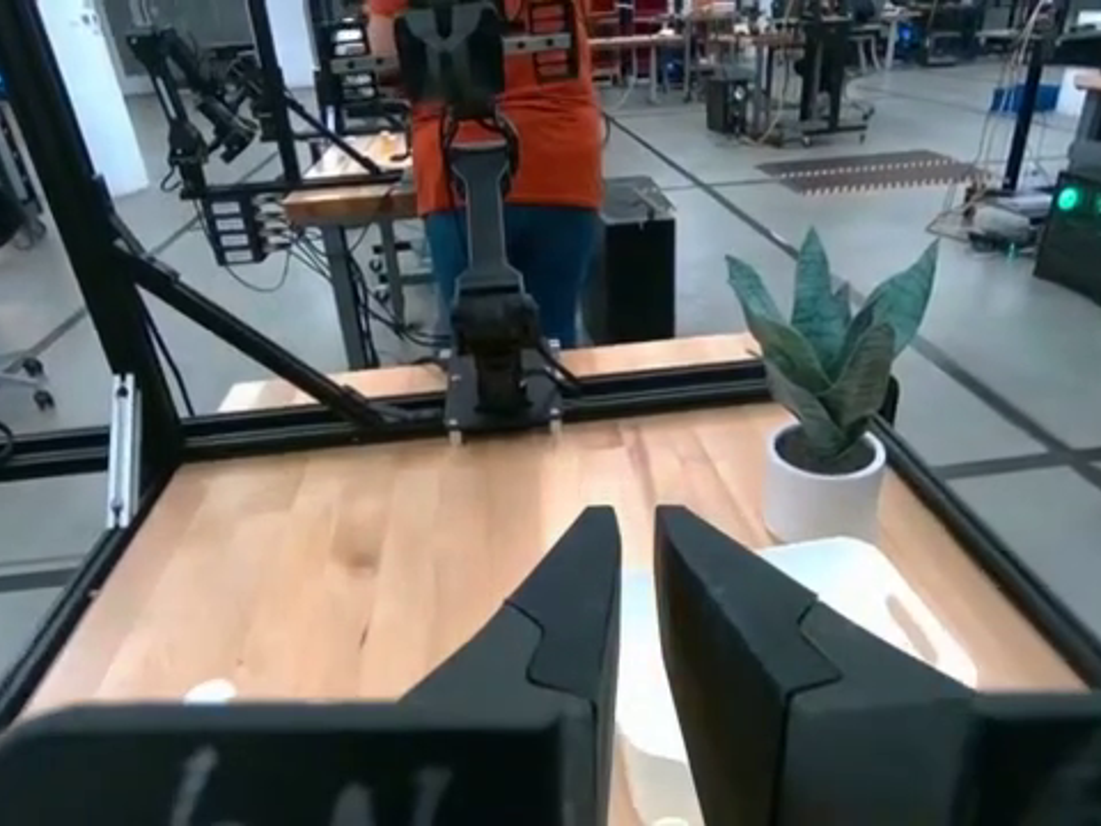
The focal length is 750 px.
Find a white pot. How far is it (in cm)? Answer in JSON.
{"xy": [820, 505], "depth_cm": 58.7}
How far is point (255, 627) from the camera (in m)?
0.564
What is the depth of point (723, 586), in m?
0.079
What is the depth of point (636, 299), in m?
2.654
